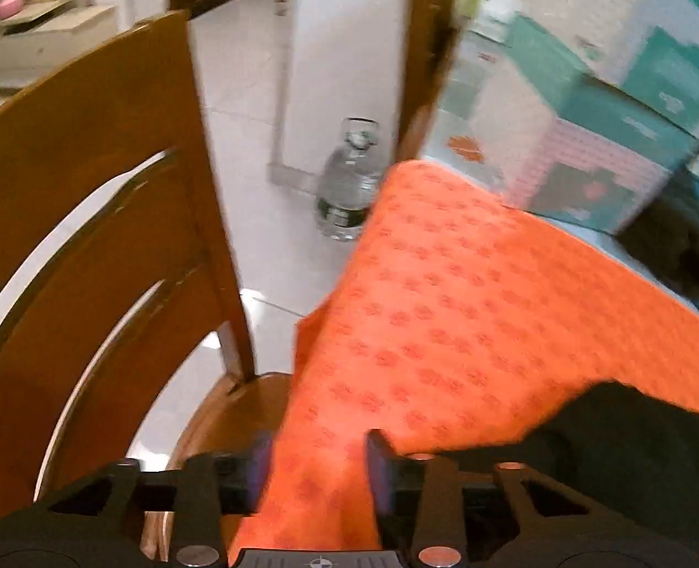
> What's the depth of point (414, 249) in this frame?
11.5 in, roughly.
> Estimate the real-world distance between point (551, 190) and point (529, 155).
Just about 1.8 in.
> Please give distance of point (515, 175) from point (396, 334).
Around 7.3 in, point to point.
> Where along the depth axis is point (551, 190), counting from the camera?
That's 13.0 in.
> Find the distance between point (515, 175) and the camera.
Its depth is about 12.8 in.
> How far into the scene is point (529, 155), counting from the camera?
Roughly 12.0 in from the viewpoint.
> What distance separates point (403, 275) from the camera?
10.8 in, roughly.
